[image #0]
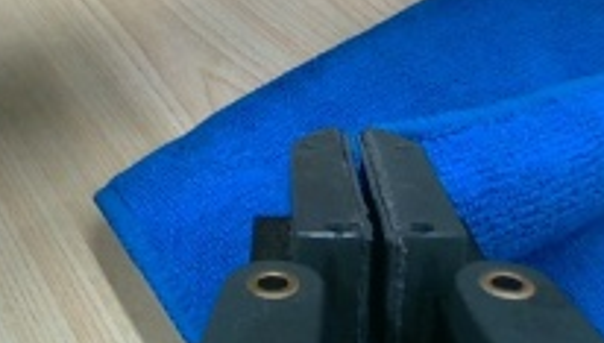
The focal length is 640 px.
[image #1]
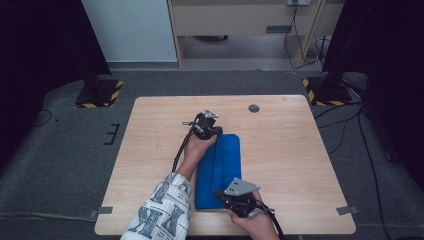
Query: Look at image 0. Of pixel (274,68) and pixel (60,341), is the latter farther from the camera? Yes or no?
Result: No.
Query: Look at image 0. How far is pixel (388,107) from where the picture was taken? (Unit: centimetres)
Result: 20.0 centimetres.
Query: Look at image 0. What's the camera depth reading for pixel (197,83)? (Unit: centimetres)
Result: 21.4 centimetres.
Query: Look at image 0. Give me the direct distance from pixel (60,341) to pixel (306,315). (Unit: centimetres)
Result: 11.9 centimetres.
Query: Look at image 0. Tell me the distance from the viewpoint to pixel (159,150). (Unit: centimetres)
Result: 19.0 centimetres.
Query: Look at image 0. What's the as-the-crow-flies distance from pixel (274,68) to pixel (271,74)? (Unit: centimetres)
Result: 0.3 centimetres.
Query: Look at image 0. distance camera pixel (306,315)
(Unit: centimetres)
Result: 6.6 centimetres.
